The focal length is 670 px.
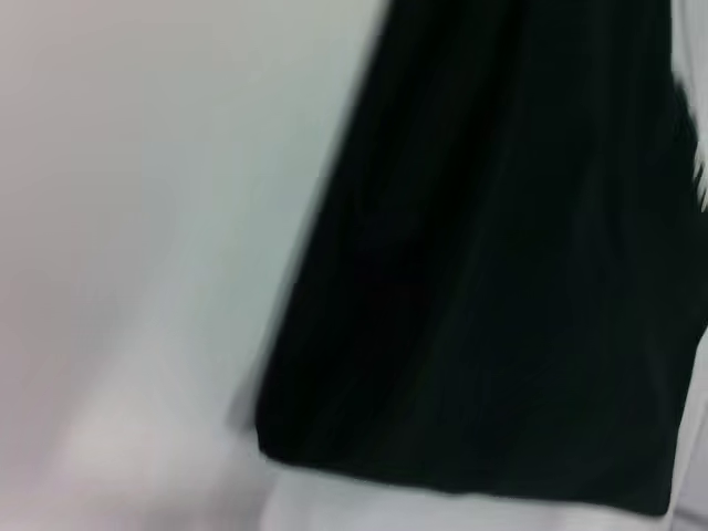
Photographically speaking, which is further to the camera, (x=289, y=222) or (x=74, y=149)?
(x=289, y=222)

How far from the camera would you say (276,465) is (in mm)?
185

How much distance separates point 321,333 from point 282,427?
0.028 meters

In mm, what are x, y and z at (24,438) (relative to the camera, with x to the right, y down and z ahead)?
(-59, 31, 124)

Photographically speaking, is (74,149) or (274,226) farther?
(274,226)

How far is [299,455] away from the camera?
0.623ft

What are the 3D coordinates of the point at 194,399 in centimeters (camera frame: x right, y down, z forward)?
(-3.5, 3.0, 15.6)

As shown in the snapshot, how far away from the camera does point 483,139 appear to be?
0.774 feet

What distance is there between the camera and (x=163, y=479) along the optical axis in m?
0.153

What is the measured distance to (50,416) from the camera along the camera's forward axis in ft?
0.420

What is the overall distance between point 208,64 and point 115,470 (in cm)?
8.8

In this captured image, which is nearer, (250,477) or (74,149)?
(74,149)

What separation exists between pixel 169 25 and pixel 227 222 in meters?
0.044

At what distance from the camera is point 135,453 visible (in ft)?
0.477

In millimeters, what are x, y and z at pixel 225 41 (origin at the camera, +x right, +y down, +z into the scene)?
(-26, -49, 147)

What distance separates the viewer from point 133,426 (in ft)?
0.472

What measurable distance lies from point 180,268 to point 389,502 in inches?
5.30

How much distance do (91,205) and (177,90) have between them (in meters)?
0.031

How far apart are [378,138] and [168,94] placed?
0.235 feet

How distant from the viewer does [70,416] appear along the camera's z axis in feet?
0.431

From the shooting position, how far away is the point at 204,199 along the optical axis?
0.490ft
